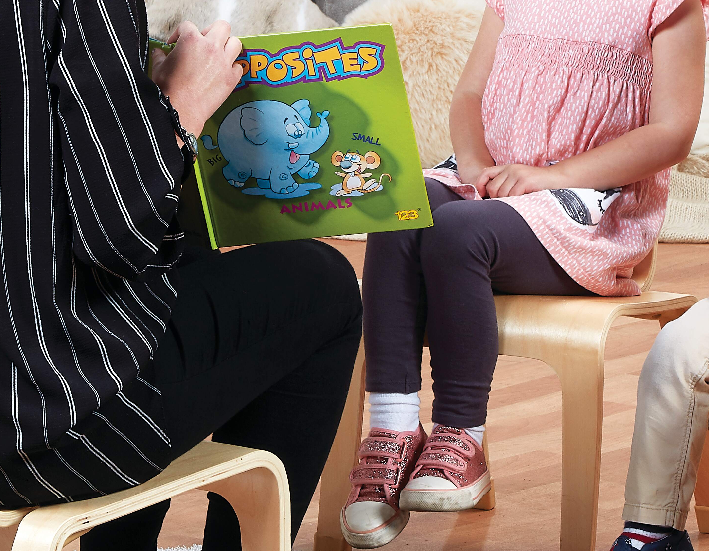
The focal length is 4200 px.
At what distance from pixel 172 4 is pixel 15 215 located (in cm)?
547

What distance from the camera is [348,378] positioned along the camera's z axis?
374 cm

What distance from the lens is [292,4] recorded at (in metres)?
9.01

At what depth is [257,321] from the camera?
11.6ft

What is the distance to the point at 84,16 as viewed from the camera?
318cm

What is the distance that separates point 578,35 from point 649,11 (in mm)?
110

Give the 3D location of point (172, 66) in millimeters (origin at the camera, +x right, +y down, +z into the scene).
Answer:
(-153, -175, 3527)

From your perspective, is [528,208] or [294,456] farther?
[528,208]

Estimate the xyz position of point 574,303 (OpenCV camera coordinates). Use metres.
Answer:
(0.24, 0.03, 4.57)

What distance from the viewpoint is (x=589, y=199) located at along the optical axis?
15.2 ft

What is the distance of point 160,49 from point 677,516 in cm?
101

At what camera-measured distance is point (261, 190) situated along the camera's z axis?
378cm

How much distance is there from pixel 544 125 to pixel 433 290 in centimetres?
38

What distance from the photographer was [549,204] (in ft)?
15.1

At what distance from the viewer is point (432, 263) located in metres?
4.52

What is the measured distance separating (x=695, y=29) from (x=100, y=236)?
5.36 feet

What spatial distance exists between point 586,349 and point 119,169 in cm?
135

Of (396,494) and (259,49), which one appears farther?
(396,494)

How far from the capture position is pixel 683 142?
4654mm

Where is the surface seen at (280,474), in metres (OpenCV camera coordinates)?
(-0.06, 0.17, 3.54)

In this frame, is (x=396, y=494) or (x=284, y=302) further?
(x=396, y=494)
